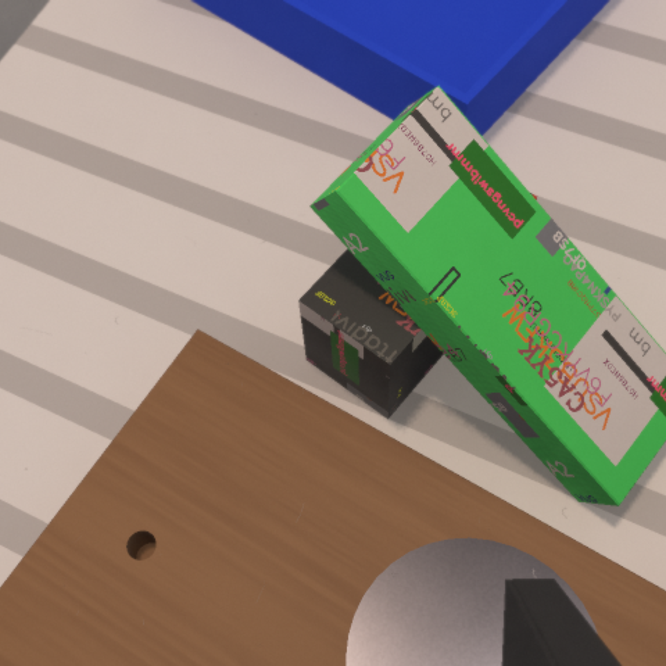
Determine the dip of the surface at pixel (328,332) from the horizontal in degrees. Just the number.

90

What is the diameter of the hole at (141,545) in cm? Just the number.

0.8

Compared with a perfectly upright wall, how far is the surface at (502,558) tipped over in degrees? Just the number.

90

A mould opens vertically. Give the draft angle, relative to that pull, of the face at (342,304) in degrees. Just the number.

90

